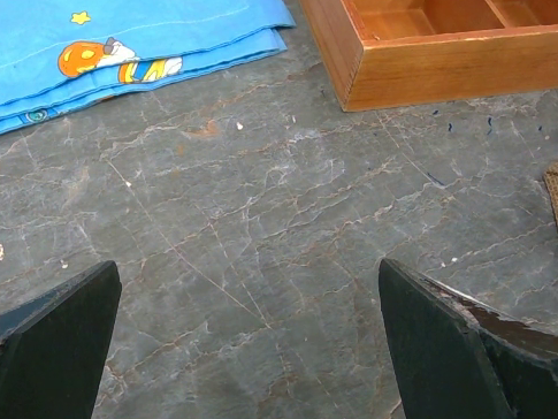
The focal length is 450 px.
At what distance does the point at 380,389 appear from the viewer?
0.195 metres

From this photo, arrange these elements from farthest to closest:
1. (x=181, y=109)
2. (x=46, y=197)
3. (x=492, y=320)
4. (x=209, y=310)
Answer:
1. (x=181, y=109)
2. (x=46, y=197)
3. (x=209, y=310)
4. (x=492, y=320)

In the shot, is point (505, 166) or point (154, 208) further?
point (505, 166)

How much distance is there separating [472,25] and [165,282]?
0.247m

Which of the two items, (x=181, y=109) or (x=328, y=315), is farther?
(x=181, y=109)

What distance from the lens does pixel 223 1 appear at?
311mm

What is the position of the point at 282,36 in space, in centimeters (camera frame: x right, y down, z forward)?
(0.2, -11.9, 30.9)

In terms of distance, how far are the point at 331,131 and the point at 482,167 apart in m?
0.089

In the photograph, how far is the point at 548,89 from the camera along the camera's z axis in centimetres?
30.6

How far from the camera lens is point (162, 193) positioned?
0.235m

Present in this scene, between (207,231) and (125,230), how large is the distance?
41mm

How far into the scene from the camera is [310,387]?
0.193 meters

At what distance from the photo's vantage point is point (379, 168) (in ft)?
0.844

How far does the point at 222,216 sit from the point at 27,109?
13.2 cm

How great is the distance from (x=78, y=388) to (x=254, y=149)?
167mm

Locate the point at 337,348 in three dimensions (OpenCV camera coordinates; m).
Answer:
(0.026, 0.062, 0.203)

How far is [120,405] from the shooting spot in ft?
0.593

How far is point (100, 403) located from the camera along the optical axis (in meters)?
0.180

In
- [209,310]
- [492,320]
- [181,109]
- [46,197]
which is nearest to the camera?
[492,320]

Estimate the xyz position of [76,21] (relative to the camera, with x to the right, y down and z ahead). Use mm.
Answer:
(-131, -122, 282)

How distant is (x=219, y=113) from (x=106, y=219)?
92 mm

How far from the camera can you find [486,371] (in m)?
0.072
